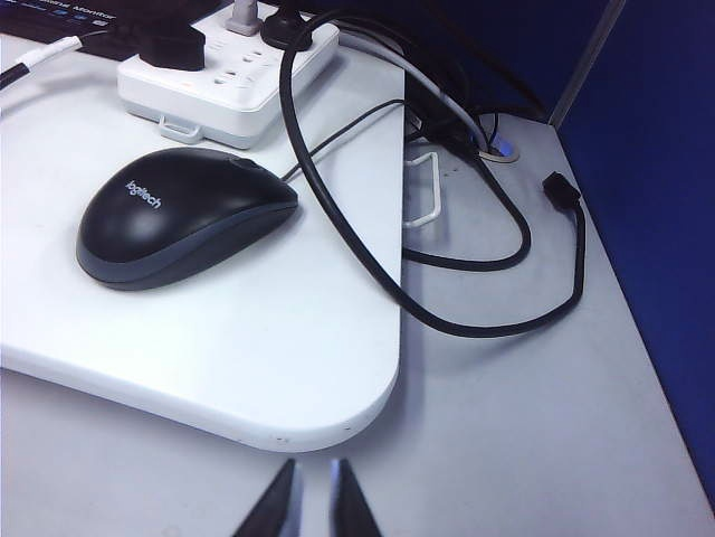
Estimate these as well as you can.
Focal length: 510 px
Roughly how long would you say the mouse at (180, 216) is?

9.5 cm

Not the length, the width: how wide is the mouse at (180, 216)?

6.0 cm

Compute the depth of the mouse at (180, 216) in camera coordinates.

21.6 cm

